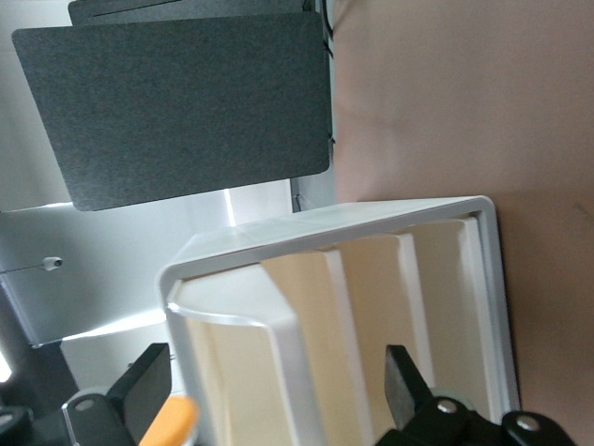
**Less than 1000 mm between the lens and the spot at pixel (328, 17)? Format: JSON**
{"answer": true}

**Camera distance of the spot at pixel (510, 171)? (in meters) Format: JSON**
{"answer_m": 0.304}

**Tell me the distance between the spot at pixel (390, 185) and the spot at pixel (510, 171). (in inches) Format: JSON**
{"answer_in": 8.8}

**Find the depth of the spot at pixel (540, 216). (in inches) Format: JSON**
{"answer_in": 11.1}

